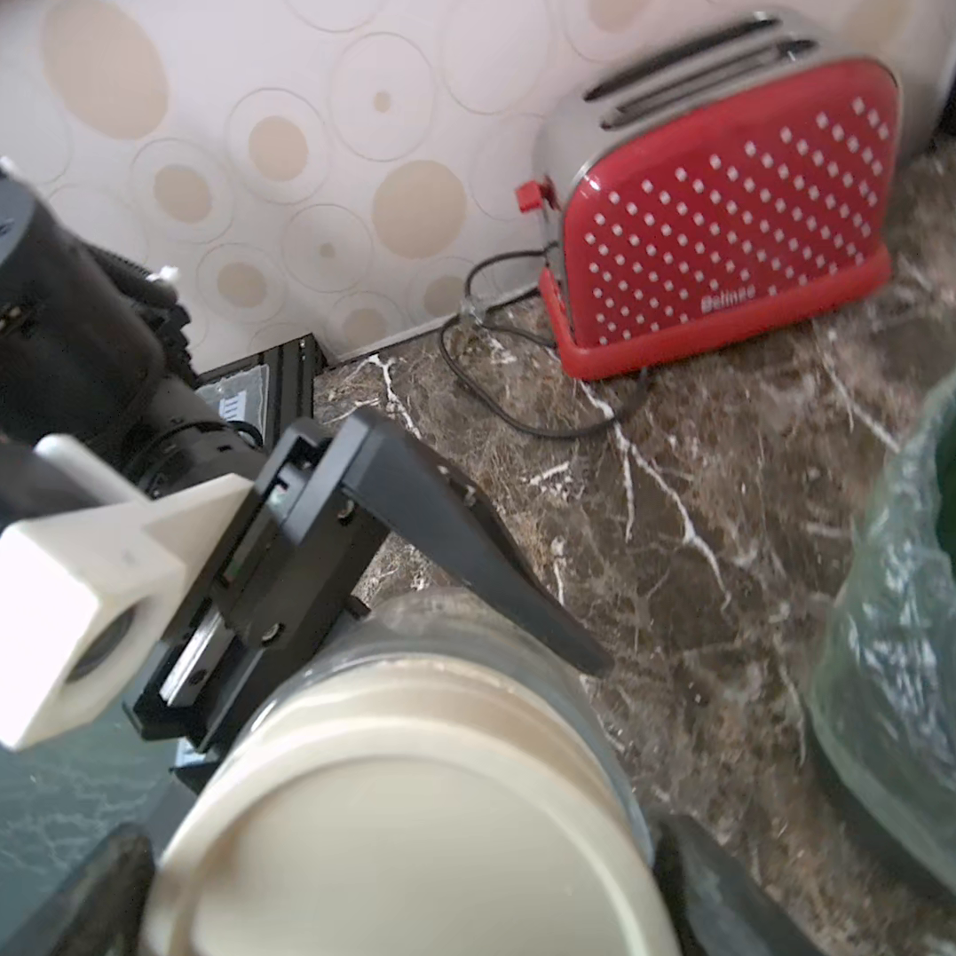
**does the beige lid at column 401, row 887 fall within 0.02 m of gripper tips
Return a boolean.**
true

